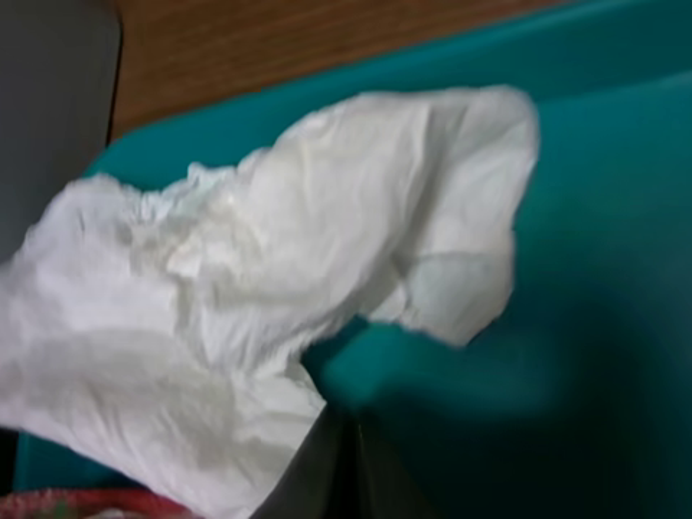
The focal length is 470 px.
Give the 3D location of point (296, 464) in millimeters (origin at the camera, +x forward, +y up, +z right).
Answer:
(68, -30, -7)

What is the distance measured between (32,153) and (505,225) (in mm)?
163

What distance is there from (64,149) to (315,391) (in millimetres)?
141

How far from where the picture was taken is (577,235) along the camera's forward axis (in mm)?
102

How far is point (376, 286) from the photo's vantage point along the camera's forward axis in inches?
3.95

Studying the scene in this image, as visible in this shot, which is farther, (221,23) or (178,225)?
(221,23)

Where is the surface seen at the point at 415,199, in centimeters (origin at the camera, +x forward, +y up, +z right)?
(9.6, 1.2, 1.4)

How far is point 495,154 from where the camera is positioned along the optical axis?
105mm

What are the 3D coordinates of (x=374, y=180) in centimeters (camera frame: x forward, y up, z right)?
(9.4, 1.6, 0.6)

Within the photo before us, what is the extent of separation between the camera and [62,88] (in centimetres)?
17.8

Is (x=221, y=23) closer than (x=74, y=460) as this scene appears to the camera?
No

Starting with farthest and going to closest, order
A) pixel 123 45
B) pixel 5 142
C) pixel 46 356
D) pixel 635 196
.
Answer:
1. pixel 123 45
2. pixel 5 142
3. pixel 46 356
4. pixel 635 196

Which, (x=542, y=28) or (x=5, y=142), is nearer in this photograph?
(x=542, y=28)

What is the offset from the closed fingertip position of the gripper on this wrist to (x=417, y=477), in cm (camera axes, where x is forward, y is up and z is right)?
(1.3, -1.6, 1.6)

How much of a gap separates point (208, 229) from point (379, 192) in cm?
4.9

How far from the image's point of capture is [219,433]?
0.10 meters

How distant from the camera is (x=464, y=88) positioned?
0.12 meters

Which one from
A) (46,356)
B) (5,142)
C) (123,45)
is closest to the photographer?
(46,356)

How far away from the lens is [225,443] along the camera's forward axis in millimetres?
100

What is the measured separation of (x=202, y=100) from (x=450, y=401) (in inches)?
5.30

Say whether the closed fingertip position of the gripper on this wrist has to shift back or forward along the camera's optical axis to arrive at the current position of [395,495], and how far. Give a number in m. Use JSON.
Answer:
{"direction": "back", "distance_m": 0.035}

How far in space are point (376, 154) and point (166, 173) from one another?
9.3 centimetres

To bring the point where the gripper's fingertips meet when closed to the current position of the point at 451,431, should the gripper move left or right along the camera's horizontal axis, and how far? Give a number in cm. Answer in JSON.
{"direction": "right", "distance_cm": 2.4}

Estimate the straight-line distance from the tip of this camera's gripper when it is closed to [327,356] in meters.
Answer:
0.03

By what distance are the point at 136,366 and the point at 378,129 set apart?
0.08 metres

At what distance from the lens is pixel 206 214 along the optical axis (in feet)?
0.40

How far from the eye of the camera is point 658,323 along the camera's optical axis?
0.09m
